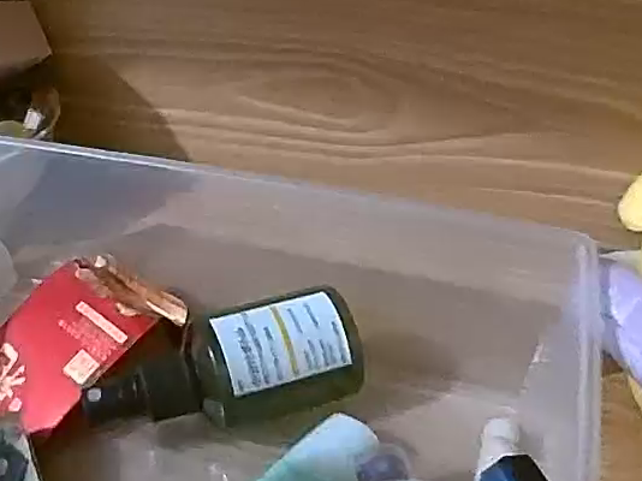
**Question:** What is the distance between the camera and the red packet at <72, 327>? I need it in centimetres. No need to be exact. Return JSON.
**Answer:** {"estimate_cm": 28}

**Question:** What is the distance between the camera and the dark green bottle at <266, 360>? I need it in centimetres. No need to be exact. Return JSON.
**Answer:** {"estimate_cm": 24}

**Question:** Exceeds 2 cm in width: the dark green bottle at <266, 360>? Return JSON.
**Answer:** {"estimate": true}

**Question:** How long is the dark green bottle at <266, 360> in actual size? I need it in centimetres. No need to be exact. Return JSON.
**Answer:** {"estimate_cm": 10}

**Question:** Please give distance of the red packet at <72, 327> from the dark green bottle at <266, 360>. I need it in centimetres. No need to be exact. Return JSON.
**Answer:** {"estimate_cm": 8}

